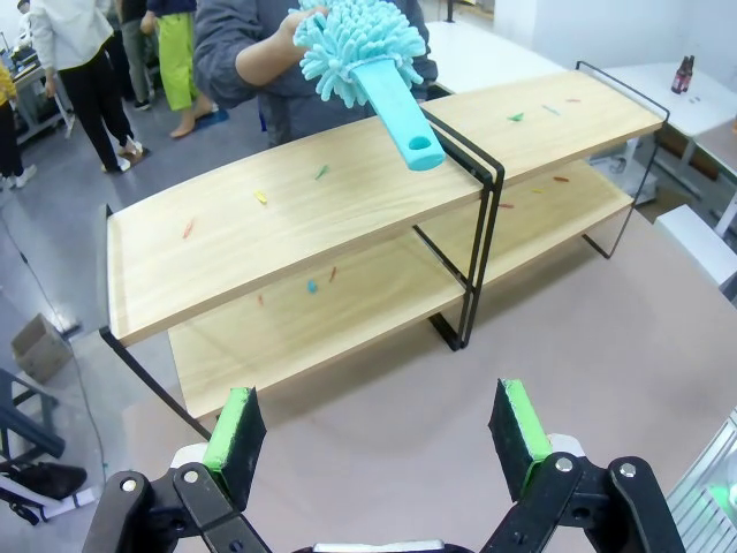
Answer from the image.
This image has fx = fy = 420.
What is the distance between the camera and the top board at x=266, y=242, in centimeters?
38.7 centimeters

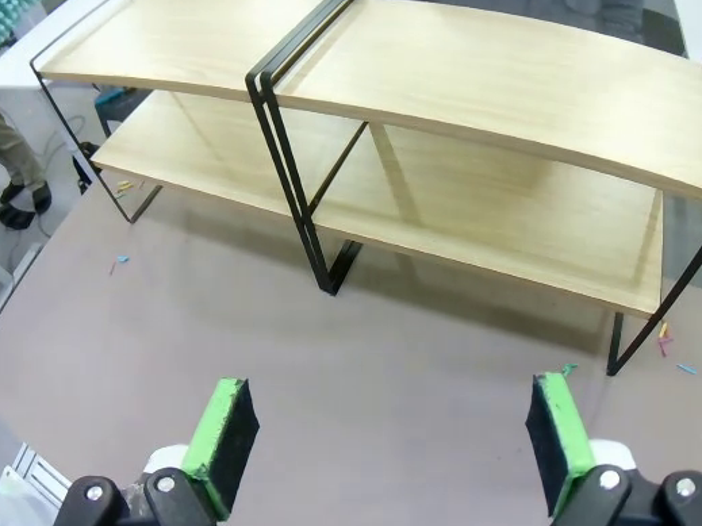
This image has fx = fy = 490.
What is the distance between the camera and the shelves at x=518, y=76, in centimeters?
37.9 centimeters

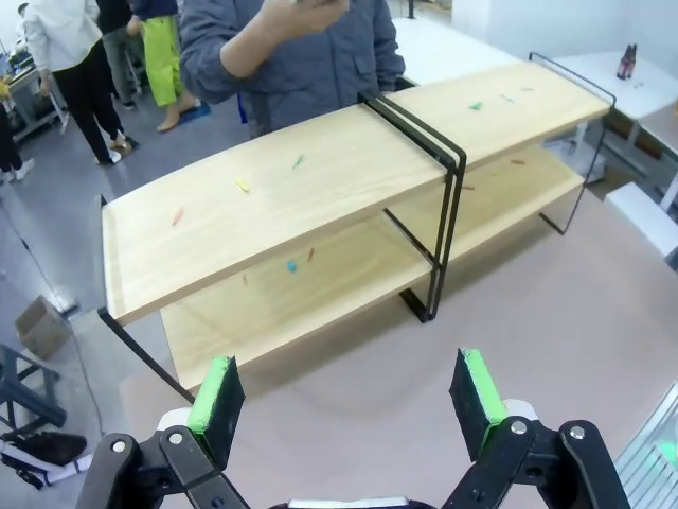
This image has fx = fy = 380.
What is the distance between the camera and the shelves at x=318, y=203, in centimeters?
40.3 centimeters

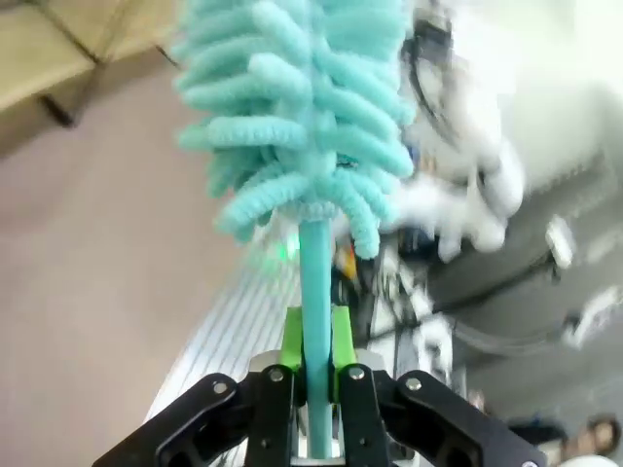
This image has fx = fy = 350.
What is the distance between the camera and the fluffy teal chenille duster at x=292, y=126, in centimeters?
8.7 centimeters

